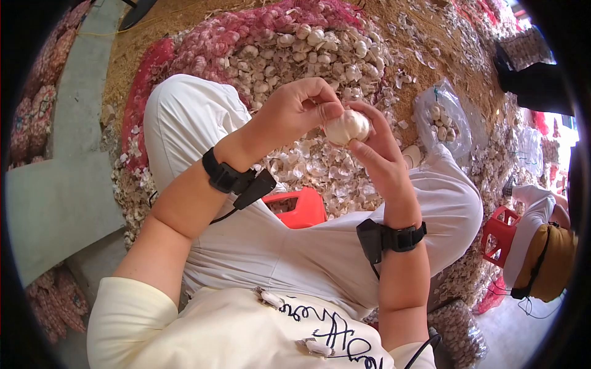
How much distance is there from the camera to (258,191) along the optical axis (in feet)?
0.867

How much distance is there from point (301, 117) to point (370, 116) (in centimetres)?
9.1

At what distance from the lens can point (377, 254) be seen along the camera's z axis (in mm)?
255

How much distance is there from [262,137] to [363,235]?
19.2 centimetres

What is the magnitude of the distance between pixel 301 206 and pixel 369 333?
1.278 ft

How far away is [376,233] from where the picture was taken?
25.0 centimetres

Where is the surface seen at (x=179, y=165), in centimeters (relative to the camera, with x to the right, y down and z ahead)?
(-18.9, -3.7, 26.9)

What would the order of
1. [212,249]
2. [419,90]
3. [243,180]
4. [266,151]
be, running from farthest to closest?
[419,90] → [212,249] → [243,180] → [266,151]

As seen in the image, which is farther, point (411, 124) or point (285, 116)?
point (411, 124)

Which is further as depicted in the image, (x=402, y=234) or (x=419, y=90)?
(x=419, y=90)

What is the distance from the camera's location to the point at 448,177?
32.2 centimetres

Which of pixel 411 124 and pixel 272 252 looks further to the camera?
pixel 411 124

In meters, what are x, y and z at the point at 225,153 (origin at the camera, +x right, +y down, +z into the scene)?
(-0.086, -0.043, 0.222)

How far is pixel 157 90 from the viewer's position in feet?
0.792

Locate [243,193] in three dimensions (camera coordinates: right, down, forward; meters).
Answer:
(-0.074, 0.008, 0.269)

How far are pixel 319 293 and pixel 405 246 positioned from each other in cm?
15.7

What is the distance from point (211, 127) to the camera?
0.320 m

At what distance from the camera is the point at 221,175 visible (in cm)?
22.6

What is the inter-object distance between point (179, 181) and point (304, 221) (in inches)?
12.67

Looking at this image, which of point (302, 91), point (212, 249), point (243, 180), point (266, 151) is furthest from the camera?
point (212, 249)

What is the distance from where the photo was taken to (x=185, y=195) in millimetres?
233

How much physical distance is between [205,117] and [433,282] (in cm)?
128.3

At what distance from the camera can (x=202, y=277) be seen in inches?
11.38
